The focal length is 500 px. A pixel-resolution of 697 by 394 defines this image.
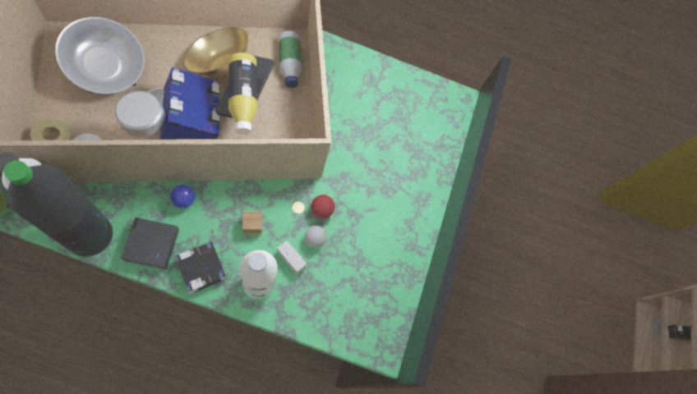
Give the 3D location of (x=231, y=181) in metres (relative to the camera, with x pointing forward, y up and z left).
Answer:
(1.060, 0.032, 0.246)

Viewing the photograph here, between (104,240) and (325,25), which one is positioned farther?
(325,25)

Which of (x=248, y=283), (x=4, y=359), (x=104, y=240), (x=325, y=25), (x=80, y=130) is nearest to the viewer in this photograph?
(x=248, y=283)

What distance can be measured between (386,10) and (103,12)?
1588 millimetres

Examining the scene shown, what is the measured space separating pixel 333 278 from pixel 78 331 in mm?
1181

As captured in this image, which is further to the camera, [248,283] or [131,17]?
[131,17]

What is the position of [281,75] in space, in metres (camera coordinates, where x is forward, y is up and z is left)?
(1.167, 0.283, 0.155)

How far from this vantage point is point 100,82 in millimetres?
1072

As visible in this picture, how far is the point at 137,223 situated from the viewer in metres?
0.970

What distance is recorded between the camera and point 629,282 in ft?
6.952

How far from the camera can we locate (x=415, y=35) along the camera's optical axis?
2.408 meters

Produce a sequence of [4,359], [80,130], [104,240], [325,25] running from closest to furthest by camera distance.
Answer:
1. [104,240]
2. [80,130]
3. [4,359]
4. [325,25]

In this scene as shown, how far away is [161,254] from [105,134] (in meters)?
0.299

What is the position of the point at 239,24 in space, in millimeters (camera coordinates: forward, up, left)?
(1187, 407, 256)

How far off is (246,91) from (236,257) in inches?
12.84

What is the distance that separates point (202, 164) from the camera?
3.208 ft

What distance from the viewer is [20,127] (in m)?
0.990

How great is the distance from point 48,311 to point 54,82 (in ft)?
3.308

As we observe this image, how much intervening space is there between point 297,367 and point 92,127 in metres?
1.117

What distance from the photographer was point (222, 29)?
1.146 m

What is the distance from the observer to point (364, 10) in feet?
7.923

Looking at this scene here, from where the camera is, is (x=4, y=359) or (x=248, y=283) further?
(x=4, y=359)

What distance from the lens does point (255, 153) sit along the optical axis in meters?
0.950
